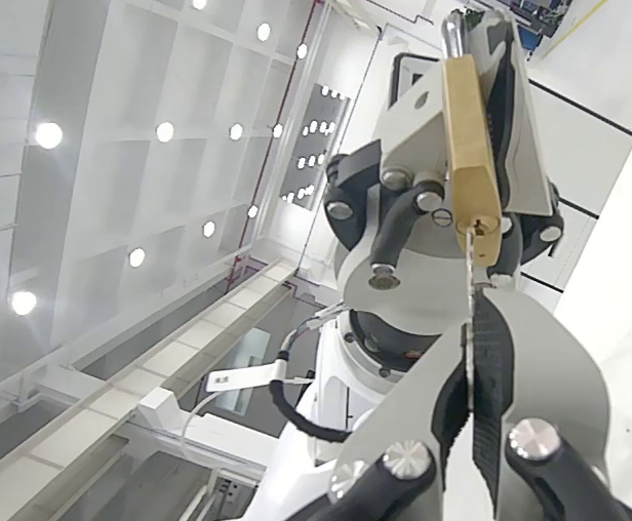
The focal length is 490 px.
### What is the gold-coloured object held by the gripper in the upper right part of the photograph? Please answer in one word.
Padlock

### Estimate the distance between the camera and the spot at pixel x=528, y=368.
0.09 m

### Is the spot at pixel x=305, y=102 less than 5.1 m from the camera?
no

### Estimate the camera's range to the lock at x=472, y=145.
0.11 m

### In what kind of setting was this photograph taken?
A bright indoor room with a high ceiling

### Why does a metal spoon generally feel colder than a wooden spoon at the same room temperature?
Metal conducts heat away from the hand more quickly than wood does.

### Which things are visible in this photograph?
The photograph shows two robotic grippers, a brass padlock, a thin metal key, a cable, and a ceiling with round lights.

